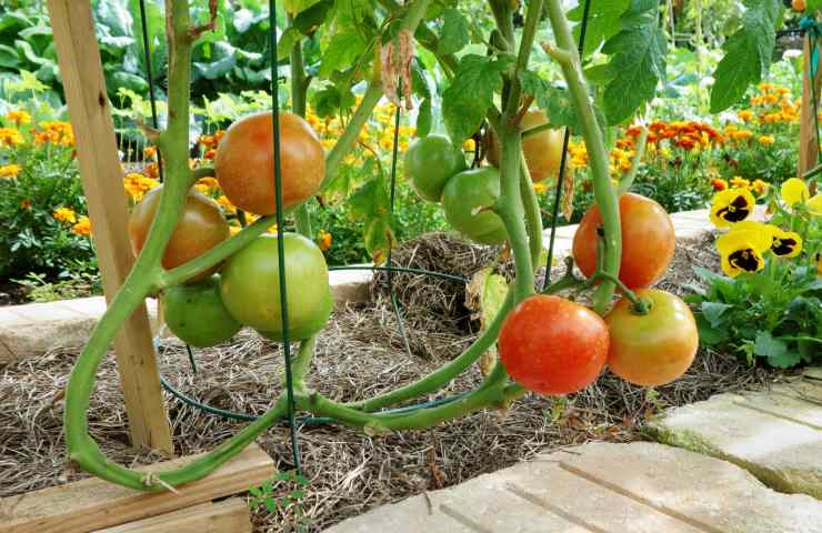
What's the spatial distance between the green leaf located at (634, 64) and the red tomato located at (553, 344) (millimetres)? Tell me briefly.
Close to 209 millimeters.
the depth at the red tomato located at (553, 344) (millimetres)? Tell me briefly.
Maybe 804 millimeters.
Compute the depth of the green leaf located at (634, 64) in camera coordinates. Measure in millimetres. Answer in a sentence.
I'd say 864 millimeters.
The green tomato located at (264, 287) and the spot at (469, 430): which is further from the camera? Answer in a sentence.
My answer is the spot at (469, 430).
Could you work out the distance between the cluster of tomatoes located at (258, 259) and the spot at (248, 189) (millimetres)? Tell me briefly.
About 54 millimeters.
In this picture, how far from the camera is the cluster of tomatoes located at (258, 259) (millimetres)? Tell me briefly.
916 millimeters, roughly.
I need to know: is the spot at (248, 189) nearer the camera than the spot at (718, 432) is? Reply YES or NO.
YES.
